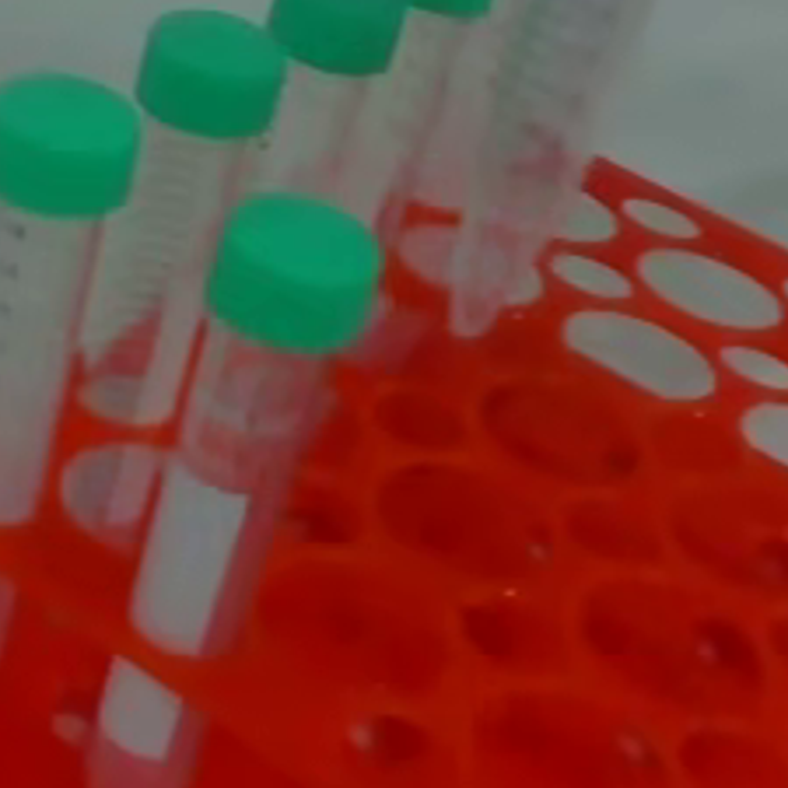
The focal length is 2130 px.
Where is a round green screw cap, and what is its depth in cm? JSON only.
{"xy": [295, 260], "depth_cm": 25.4}
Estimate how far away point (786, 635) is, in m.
0.34
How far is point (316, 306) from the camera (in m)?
0.25
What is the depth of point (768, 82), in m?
0.62
